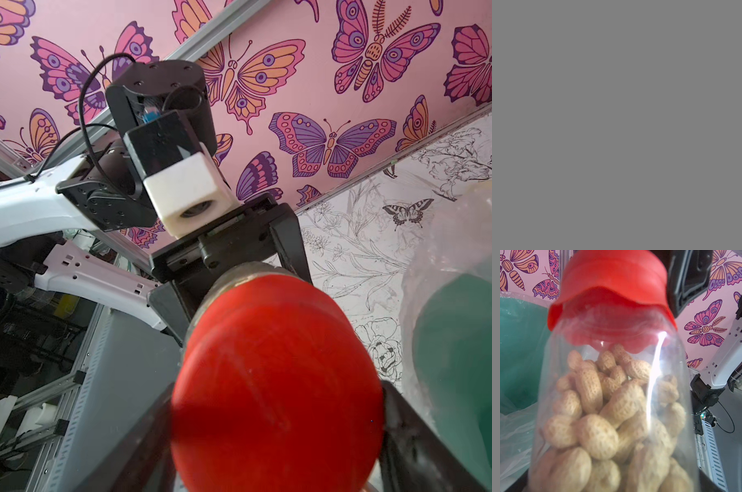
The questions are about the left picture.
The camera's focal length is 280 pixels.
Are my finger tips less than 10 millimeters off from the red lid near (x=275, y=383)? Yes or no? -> no
